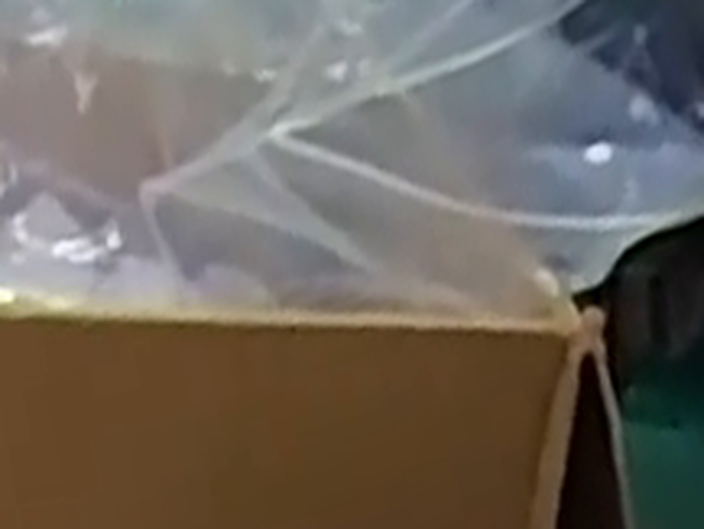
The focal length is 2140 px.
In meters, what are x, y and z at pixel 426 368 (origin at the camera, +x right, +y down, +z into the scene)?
(0.013, 0.018, 0.379)

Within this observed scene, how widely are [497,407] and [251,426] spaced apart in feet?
0.145

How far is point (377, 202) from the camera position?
378 millimetres

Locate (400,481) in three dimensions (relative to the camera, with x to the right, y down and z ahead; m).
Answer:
(0.009, 0.039, 0.389)

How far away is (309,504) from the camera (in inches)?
15.30

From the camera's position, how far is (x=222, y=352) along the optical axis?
0.365m

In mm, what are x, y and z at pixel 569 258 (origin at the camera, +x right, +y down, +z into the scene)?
(40, -1, 398)

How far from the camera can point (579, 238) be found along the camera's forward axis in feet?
1.297

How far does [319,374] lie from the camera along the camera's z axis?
374mm

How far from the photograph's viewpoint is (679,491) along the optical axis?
545mm

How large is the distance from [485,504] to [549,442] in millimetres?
18

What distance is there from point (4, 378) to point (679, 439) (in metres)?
0.237

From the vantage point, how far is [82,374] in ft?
1.185

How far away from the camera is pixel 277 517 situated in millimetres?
390

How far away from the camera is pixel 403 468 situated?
389 mm
